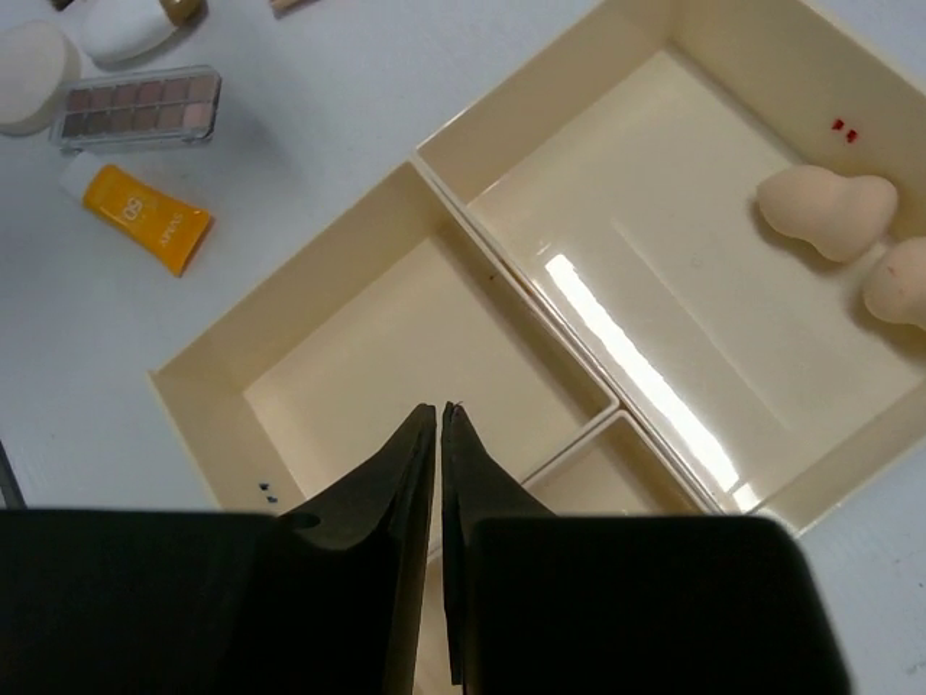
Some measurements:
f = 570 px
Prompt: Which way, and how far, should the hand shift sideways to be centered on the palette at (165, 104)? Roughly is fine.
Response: left: 20 cm

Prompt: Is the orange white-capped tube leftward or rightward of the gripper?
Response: left

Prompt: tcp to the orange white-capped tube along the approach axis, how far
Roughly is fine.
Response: 21 cm

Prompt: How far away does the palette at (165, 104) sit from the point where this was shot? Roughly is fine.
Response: 39 cm

